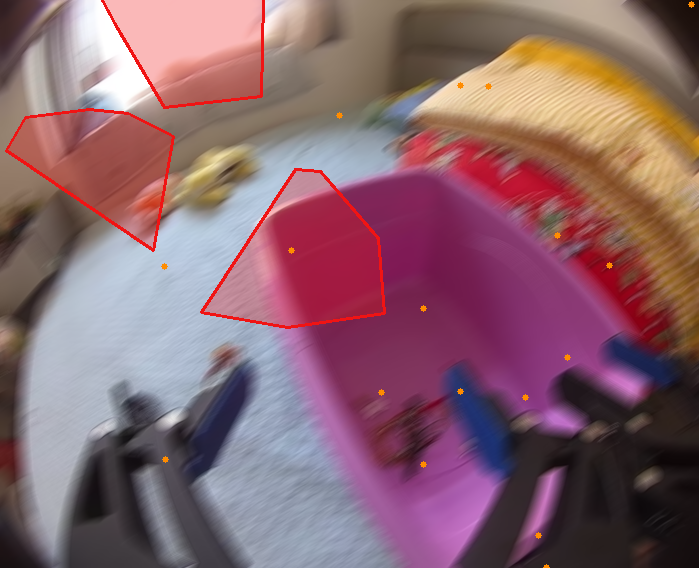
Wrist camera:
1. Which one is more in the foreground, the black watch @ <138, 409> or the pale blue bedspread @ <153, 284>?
The black watch.
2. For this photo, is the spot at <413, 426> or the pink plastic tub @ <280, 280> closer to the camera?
The pink plastic tub @ <280, 280>.
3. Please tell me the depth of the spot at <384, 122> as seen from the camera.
96 centimeters.
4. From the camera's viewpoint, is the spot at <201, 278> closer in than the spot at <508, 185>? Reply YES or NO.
NO.
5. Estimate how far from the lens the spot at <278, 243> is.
27 centimeters.
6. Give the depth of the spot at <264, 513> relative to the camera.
23 centimeters.
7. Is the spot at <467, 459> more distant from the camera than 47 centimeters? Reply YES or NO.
NO.
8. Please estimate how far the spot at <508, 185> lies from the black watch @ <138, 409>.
61 centimeters.
